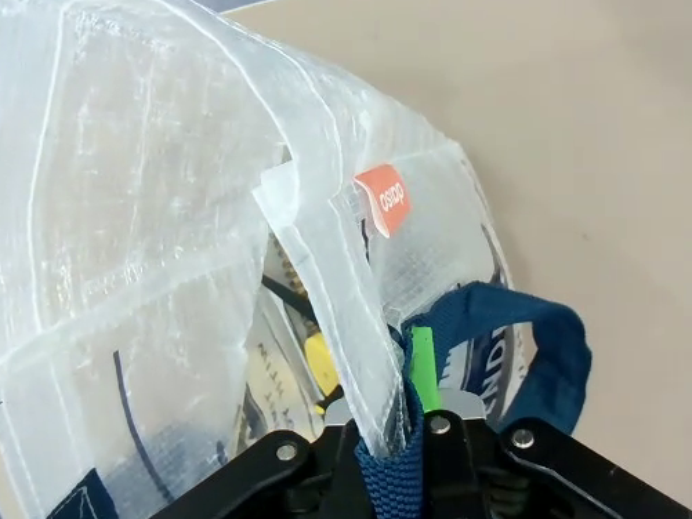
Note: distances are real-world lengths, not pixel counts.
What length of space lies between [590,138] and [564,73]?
0.051 meters

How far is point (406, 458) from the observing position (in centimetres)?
9.6

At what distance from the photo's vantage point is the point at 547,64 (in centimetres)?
32.2

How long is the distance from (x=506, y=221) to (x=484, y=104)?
8.6cm

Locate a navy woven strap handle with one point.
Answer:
(543,352)

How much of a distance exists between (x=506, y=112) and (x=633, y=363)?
0.221 m

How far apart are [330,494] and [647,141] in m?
0.349

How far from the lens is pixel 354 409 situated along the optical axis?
10.4cm

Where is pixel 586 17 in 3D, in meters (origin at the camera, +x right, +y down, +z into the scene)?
(0.177, -0.178, 0.310)

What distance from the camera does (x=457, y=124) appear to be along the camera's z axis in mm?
342

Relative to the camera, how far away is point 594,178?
331mm

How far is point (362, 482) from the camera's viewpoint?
91 millimetres

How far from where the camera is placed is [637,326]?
34.3 centimetres

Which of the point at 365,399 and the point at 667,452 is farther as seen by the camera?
the point at 667,452

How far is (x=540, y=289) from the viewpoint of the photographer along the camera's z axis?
35.1 centimetres

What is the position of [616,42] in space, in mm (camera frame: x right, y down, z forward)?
(201, -161, 309)
